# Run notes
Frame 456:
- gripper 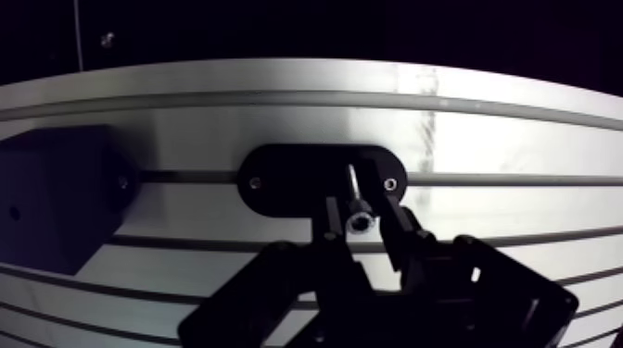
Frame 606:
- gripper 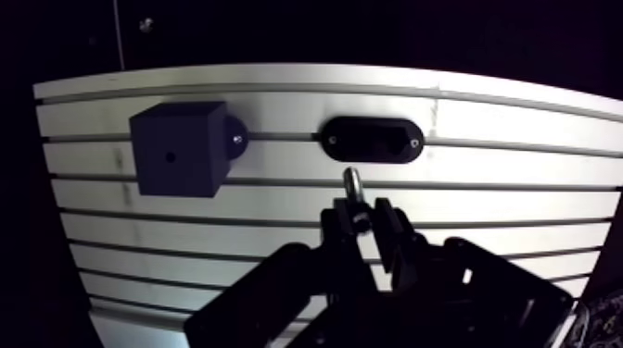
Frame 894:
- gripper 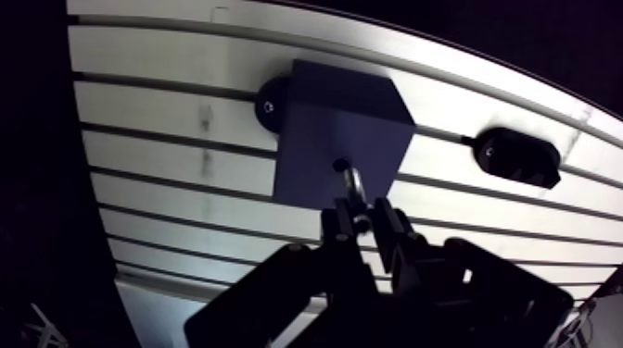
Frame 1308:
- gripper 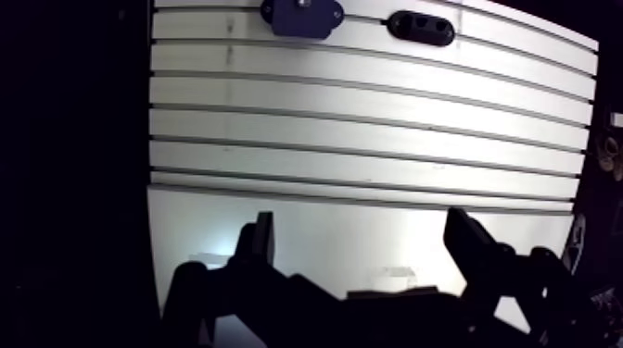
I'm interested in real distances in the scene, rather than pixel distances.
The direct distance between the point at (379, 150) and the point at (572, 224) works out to 0.455 m.
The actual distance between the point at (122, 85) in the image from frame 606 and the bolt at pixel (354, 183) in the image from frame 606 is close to 0.286 m.
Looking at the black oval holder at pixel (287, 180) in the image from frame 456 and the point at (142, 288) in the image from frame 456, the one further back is the point at (142, 288) in the image from frame 456.
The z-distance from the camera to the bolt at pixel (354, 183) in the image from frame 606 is 0.193 m.
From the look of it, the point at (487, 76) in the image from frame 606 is 0.322 m from the camera.
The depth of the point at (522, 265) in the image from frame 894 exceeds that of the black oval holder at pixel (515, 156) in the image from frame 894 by 0.135 m.
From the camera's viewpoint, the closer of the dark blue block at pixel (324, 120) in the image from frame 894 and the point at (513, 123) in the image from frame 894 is the dark blue block at pixel (324, 120) in the image from frame 894.
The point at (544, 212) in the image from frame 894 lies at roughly 0.337 m from the camera.
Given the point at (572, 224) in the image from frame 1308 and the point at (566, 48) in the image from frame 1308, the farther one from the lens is the point at (572, 224) in the image from frame 1308.
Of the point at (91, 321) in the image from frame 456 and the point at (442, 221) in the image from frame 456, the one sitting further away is the point at (91, 321) in the image from frame 456.
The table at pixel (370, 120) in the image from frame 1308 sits 0.523 m from the camera.
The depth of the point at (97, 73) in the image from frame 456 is 0.202 m.
